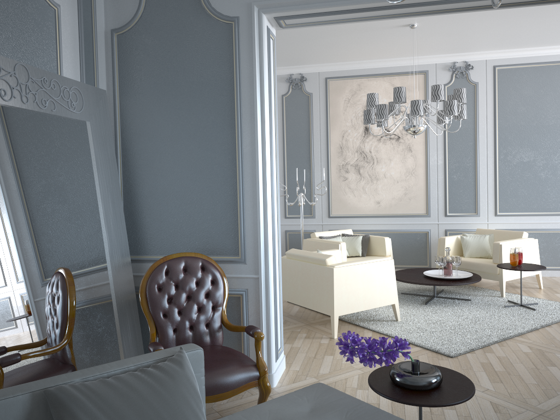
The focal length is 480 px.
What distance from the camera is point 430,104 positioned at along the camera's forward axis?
16.9 ft

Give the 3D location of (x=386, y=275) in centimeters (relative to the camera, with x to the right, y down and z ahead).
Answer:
(89, 62, 407)

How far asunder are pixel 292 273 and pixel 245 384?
6.29ft

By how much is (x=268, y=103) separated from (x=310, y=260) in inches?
64.0

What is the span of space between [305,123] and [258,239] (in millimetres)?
3832

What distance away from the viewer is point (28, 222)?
2.16 metres

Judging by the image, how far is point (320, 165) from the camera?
6.41 m

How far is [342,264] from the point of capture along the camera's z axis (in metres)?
3.85

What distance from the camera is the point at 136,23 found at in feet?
9.70

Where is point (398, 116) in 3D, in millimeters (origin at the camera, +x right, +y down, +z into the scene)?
(1507, -1079, 6173)

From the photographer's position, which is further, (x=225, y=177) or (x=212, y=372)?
(x=225, y=177)

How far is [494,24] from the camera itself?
4.84 metres

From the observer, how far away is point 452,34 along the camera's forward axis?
5150 mm

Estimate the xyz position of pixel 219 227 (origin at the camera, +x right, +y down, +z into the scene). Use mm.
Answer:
(-361, 153, 2896)

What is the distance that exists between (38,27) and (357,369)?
8.79 feet

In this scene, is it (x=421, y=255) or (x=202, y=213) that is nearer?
(x=202, y=213)

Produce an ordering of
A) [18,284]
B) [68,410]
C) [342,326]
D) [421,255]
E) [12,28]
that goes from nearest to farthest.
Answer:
[68,410], [18,284], [12,28], [342,326], [421,255]

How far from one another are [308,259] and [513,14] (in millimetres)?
3023

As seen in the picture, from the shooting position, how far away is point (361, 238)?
5.77 m

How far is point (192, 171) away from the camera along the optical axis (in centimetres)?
292

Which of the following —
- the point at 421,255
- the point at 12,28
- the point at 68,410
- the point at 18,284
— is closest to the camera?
the point at 68,410

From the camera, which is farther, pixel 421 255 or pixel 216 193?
pixel 421 255

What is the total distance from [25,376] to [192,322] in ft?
2.78
